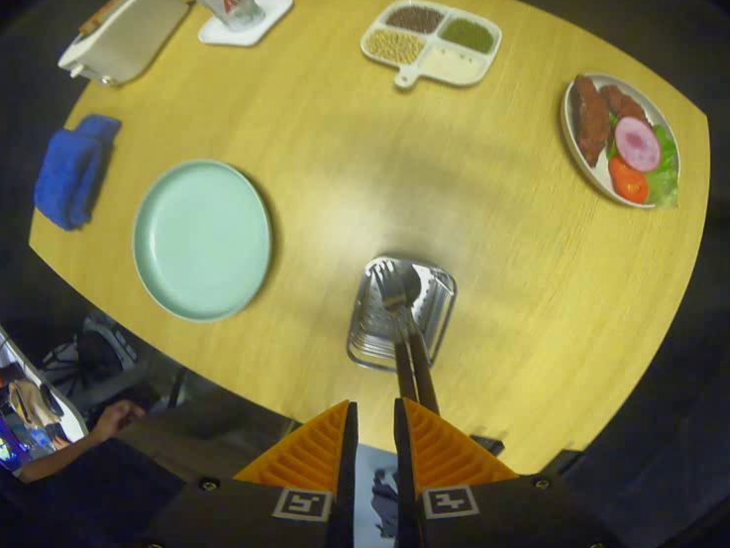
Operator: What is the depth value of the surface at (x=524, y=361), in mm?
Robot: roughly 341 millimetres
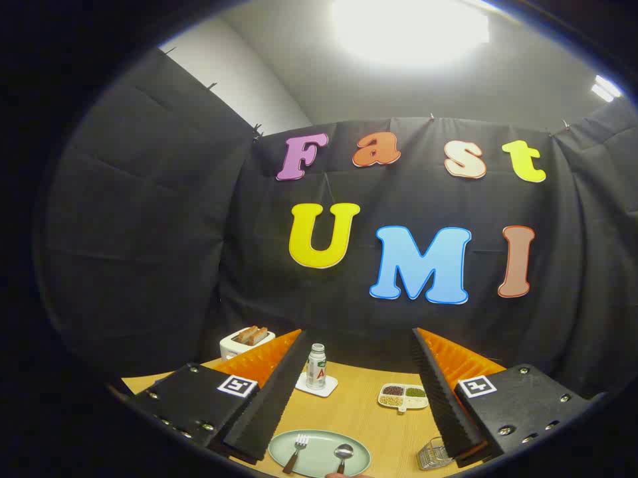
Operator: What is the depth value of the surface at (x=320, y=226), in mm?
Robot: roughly 814 millimetres
